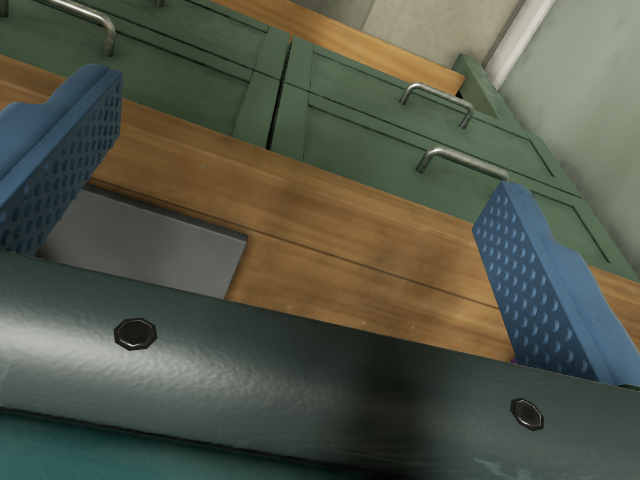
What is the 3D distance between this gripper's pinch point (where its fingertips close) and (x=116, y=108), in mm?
56

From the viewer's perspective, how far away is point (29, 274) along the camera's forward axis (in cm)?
6.1

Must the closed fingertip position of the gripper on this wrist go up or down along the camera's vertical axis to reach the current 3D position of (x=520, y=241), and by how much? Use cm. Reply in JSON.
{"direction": "down", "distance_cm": 2.5}

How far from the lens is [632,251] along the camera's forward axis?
665 mm

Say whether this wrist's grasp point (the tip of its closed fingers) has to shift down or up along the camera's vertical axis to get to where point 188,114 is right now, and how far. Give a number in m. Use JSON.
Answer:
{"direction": "up", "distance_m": 0.094}

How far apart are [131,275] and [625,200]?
2.115 feet

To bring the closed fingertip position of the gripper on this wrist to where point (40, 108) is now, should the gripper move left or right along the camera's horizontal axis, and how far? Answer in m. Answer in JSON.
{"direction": "left", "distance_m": 0.058}

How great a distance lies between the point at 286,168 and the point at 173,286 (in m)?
0.160

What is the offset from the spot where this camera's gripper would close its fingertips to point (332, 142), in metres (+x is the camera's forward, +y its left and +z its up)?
(0.408, -0.015, 0.082)

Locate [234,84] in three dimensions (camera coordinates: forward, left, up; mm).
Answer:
(573, 96, 175)

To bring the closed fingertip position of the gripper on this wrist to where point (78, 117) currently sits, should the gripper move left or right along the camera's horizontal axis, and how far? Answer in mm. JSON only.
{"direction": "left", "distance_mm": 52}

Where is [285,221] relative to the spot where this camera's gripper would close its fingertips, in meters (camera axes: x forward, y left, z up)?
(0.297, 0.029, -0.008)

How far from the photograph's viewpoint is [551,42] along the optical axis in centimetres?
101.4

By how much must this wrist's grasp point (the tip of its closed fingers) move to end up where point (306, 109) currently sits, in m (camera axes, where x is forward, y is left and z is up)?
(0.438, 0.014, 0.126)

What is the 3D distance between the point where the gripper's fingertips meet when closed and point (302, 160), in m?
0.351

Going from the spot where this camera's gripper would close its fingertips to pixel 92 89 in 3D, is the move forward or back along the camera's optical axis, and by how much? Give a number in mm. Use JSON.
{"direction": "back", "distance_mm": 27}

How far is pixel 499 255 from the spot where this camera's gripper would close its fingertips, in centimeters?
6.0

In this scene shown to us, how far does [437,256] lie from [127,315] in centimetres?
42.9

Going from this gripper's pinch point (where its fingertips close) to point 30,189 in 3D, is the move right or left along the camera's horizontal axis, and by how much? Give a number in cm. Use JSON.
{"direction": "left", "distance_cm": 5.2}

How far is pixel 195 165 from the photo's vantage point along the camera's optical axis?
1.361 ft
